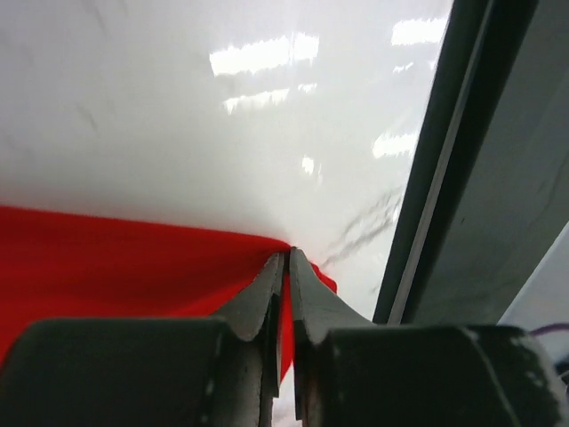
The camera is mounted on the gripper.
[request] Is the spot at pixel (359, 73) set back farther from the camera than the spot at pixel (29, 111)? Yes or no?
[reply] yes
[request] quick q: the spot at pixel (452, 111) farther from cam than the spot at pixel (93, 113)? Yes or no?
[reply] yes
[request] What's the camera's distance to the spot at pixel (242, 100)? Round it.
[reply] I'd estimate 4in.
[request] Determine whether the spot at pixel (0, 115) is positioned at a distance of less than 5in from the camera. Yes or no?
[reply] yes
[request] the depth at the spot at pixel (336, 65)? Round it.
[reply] 4in.
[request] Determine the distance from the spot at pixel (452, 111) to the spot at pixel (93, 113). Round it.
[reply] That's roughly 5in.
